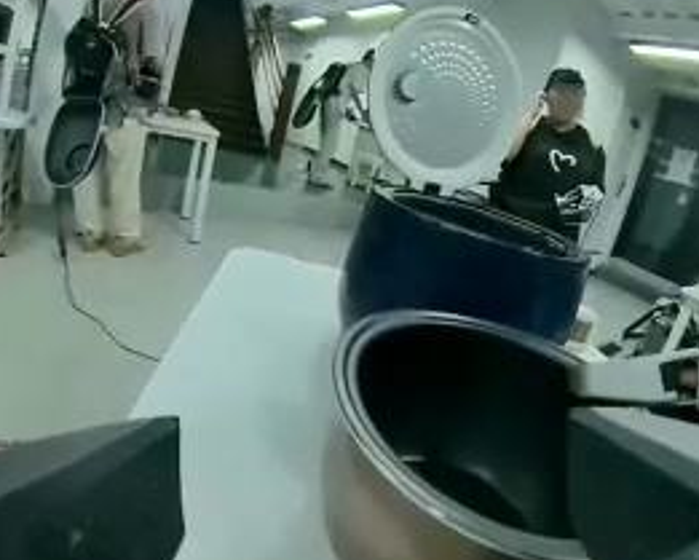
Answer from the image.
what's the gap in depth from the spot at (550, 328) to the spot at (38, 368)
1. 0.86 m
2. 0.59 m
1
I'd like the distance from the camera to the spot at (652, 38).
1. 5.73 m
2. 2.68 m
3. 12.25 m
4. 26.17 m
2
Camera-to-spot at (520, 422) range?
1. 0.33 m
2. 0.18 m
1
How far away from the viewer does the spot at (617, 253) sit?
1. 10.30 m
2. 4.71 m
2
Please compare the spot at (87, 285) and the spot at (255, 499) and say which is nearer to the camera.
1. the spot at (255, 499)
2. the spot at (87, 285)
1
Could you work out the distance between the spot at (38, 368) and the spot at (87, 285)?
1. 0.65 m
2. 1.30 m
1
